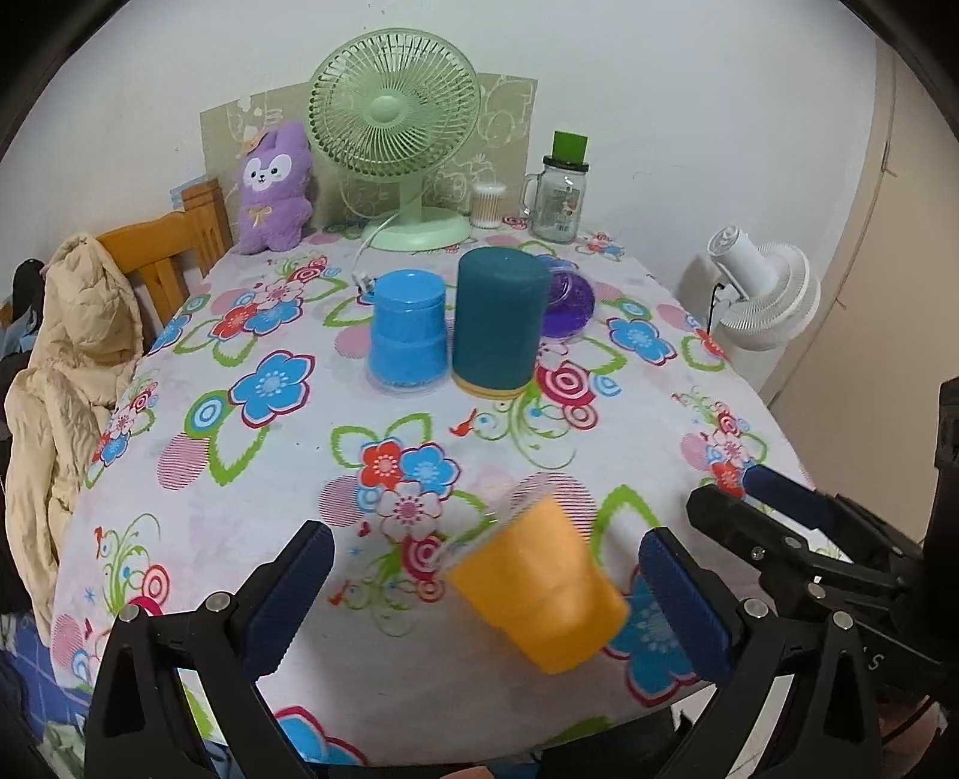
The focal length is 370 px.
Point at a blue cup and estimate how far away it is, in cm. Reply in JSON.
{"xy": [407, 341], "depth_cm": 26.4}
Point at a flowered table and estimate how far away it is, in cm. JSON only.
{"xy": [251, 497], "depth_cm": 21.9}
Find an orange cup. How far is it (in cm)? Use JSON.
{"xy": [540, 589], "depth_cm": 14.1}
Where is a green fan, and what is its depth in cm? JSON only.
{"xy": [394, 150], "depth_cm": 35.3}
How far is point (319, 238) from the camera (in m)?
0.529
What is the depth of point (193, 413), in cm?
26.3
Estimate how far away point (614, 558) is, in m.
0.212
